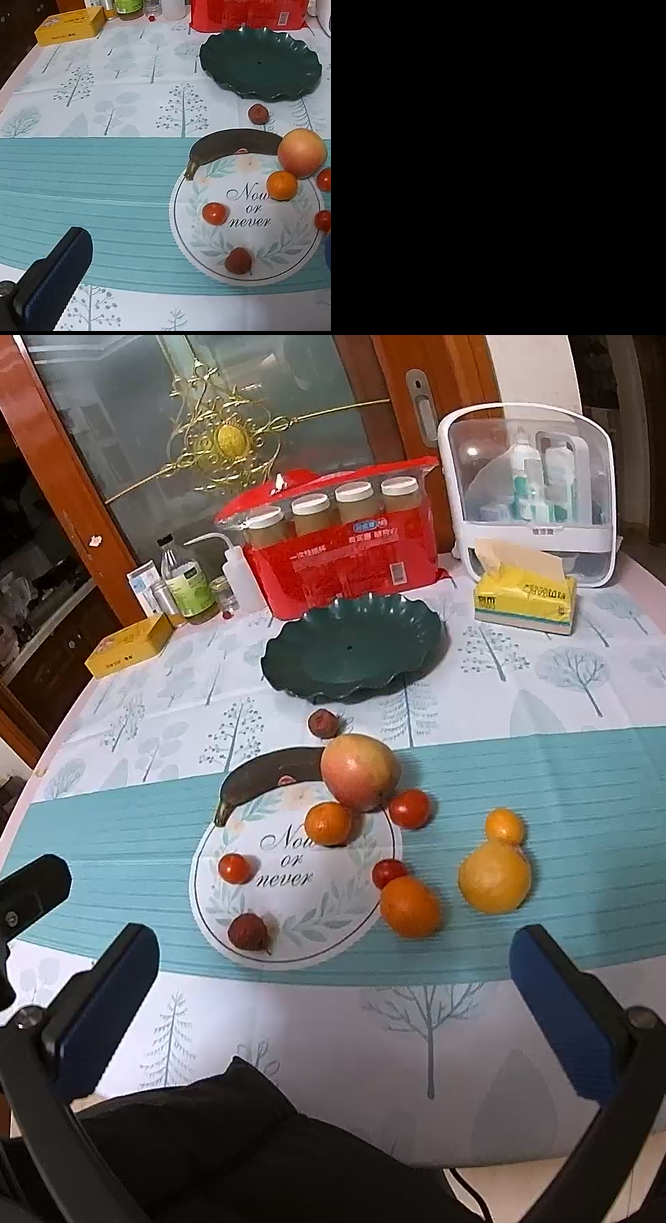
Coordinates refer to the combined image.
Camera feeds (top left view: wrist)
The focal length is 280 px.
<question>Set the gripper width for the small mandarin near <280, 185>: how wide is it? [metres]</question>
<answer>around 0.041 m</answer>
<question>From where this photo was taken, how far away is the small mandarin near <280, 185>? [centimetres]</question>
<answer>around 33.4 cm</answer>
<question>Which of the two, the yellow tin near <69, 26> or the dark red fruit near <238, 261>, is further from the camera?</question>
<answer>the yellow tin</answer>
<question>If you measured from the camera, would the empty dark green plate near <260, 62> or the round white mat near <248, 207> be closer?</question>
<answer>the round white mat</answer>
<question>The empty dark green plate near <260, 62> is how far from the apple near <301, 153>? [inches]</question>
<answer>around 10.7 in</answer>
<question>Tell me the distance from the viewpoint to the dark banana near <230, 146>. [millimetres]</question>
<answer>around 384 mm</answer>
